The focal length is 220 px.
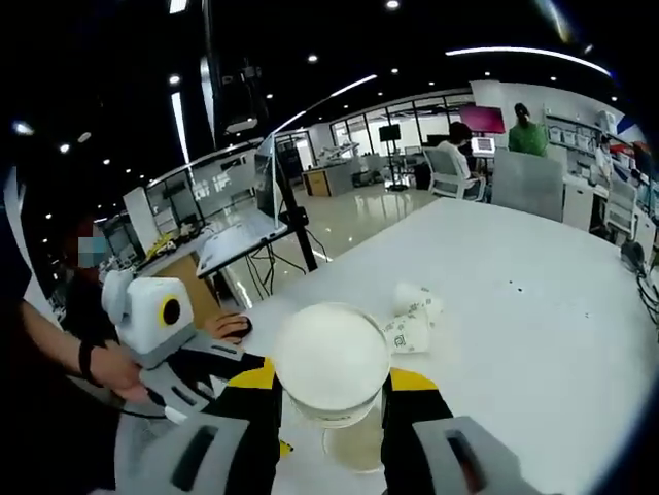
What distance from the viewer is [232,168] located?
516.1 cm

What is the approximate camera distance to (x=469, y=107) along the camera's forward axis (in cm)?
164.5

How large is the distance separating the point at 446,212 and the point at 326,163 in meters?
4.780

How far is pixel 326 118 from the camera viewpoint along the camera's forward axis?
5376 mm

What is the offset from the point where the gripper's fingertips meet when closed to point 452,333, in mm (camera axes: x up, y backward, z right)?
(-66, -196, 202)

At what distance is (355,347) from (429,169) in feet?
13.029

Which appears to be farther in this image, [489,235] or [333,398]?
[489,235]

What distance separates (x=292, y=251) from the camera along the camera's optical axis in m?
2.792

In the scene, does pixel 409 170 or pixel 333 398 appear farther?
pixel 409 170

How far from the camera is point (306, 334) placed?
89 mm

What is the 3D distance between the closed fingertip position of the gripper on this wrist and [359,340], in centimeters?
4.5

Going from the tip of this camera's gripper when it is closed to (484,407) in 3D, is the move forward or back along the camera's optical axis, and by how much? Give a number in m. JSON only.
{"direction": "forward", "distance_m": 0.063}

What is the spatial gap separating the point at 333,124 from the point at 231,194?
143.05 inches

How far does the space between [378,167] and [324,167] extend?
4.522 ft

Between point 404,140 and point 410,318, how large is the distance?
543.9 cm

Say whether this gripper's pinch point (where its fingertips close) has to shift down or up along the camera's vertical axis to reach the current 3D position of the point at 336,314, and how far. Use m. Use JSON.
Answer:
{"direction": "up", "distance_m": 0.033}

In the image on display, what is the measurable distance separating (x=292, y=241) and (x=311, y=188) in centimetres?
267.2

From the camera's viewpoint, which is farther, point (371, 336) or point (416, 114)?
point (416, 114)

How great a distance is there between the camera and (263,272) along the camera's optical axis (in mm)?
2464

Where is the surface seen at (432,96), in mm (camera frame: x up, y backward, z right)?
(3745, -3338, 2271)

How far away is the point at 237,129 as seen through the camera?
165.71 inches

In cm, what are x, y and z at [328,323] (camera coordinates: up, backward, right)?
(-2.6, -9.2, -0.1)

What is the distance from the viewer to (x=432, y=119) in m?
3.687

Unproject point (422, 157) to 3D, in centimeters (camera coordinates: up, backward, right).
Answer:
(208.0, -356.9, 177.8)

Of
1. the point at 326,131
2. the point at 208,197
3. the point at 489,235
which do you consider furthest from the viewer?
the point at 326,131

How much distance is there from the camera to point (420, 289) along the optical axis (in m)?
0.361

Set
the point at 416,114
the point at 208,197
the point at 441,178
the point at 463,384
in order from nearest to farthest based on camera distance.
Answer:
the point at 463,384
the point at 441,178
the point at 416,114
the point at 208,197
